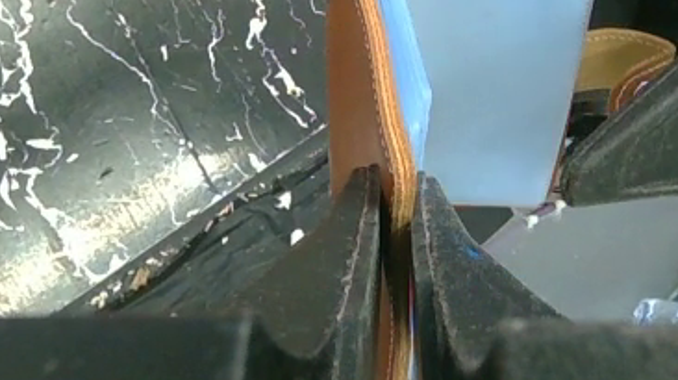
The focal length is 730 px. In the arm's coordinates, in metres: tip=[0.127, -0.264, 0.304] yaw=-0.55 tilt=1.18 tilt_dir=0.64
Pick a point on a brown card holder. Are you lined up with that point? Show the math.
Brown card holder: pixel (367, 134)
Spot straight below the gripper: (18, 203)
Error right in the image ≈ -0.013 m, ignoring height (the point only appears right of the landing spot because of the viewpoint)
Error up in the image ≈ 0.011 m
Image right, in the arm's axes = (cos(yaw), sin(yaw)) = (cos(-0.55), sin(-0.55)) = (0.853, -0.523)
Image up, in the arm's axes = (-sin(yaw), cos(yaw)) = (0.523, 0.853)
Move = error right * image right + error up * image up = -0.013 * (0.853, -0.523) + 0.011 * (0.523, 0.853) = (-0.005, 0.016) m
Goal = tip + move = (0.127, -0.264) + (-0.005, 0.016) = (0.122, -0.248) m
Distance to move = sqrt((-0.005)^2 + 0.016^2) = 0.017 m
Lined up (within 0.02 m)? 0.017 < 0.02, so yes
